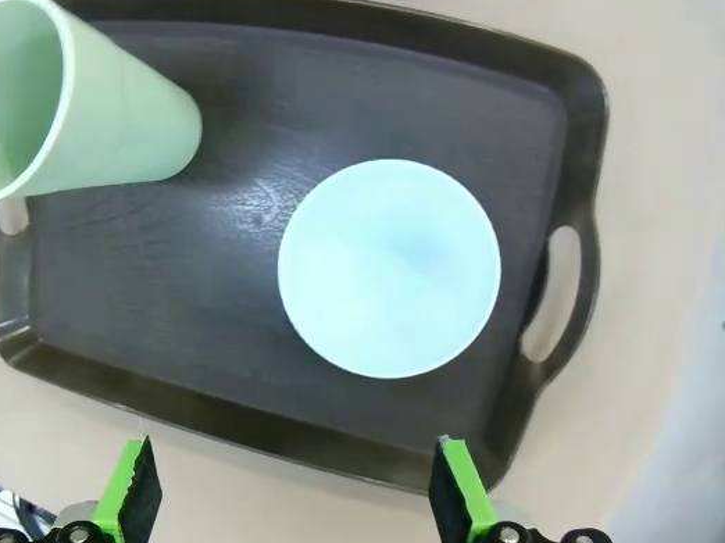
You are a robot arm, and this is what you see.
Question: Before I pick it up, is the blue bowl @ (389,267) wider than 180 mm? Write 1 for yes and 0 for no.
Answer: 0

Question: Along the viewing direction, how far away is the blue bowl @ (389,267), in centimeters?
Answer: 25 cm.

